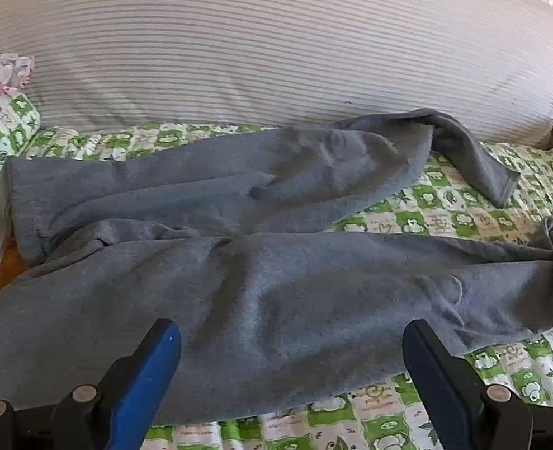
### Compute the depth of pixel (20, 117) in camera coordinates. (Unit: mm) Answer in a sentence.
The distance between the lens and pixel (20, 117) is 424mm.

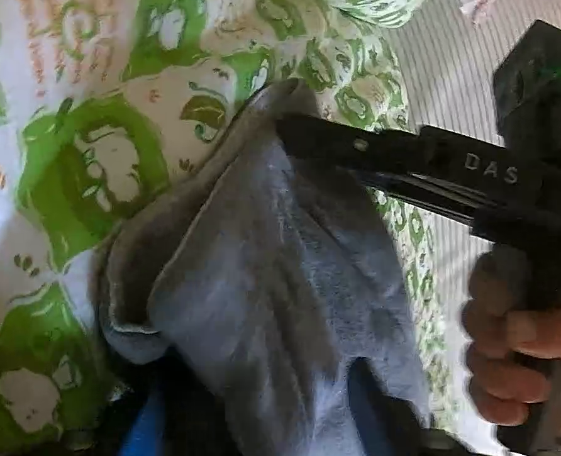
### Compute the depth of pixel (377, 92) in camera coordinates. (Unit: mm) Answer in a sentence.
The distance between the lens and pixel (377, 92) is 281mm.

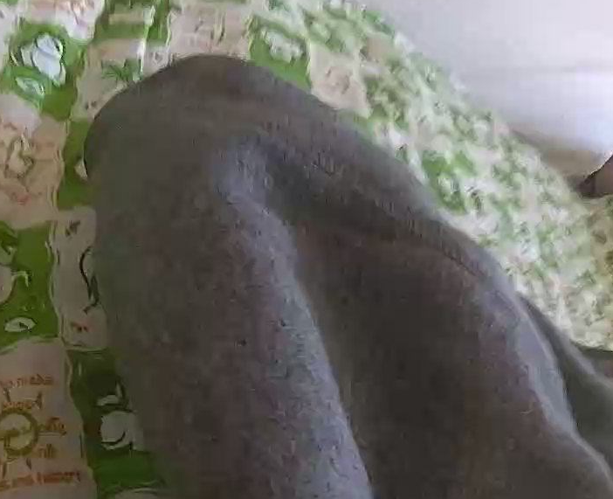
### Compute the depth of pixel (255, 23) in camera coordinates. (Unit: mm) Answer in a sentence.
The distance between the lens and pixel (255, 23) is 262mm.

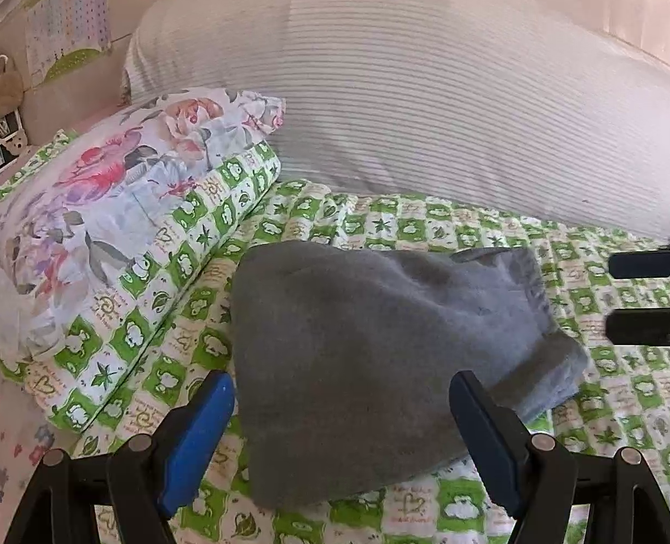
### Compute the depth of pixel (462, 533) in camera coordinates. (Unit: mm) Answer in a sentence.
The distance between the lens and pixel (462, 533) is 177mm.

